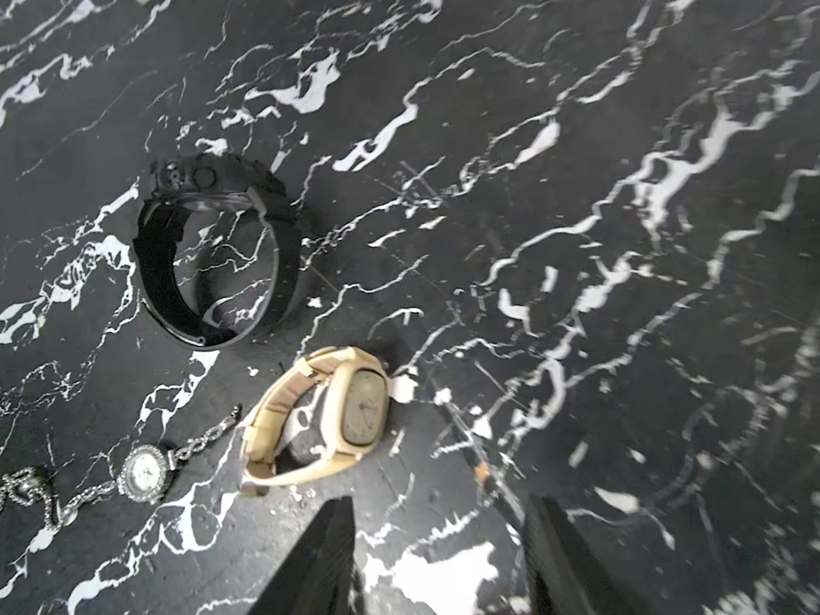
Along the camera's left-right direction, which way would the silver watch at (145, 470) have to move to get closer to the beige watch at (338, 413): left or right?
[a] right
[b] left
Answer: [a]
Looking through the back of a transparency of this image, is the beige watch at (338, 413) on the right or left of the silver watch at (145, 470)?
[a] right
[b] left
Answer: [b]
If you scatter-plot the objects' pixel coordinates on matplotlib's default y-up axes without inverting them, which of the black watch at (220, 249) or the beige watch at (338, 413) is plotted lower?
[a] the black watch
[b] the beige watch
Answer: [a]
